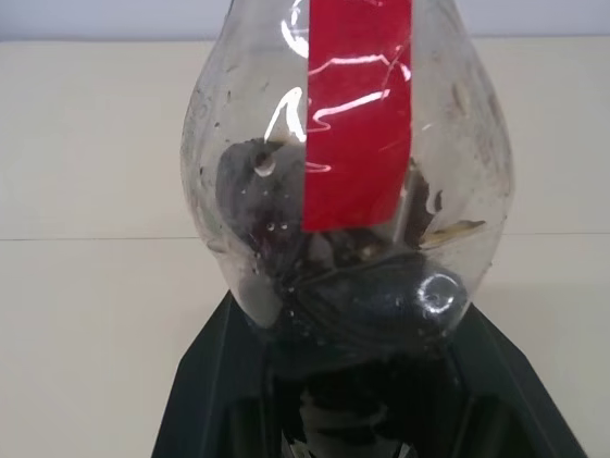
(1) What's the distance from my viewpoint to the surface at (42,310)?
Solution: Roughly 7.2 inches
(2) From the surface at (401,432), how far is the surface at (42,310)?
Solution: Roughly 6.7 inches
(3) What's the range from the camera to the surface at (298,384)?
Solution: Roughly 2.5 inches
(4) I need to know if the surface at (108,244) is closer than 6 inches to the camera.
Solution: No
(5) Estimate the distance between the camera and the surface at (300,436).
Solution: Roughly 2.7 inches
